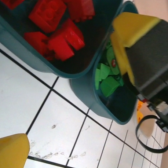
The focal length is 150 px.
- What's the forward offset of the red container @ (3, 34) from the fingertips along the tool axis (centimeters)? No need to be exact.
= 8
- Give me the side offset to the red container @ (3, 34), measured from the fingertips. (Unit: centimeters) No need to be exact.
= 9 to the left
